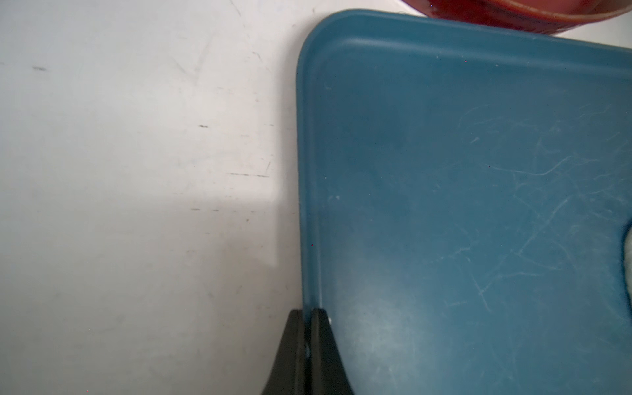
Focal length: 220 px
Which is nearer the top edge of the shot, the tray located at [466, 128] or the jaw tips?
The tray located at [466, 128] is nearer the top of the shot than the jaw tips.
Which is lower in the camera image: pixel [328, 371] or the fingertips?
Pixel [328, 371] is lower in the camera image.
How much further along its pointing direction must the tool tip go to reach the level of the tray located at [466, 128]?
That'd be 57 mm.
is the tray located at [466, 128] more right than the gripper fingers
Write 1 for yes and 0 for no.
1
